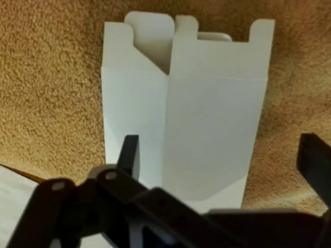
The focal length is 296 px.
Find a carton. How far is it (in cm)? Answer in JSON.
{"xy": [211, 119], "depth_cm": 16.6}
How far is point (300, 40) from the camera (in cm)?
17.2
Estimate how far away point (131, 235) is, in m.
0.10
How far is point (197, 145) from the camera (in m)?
0.17
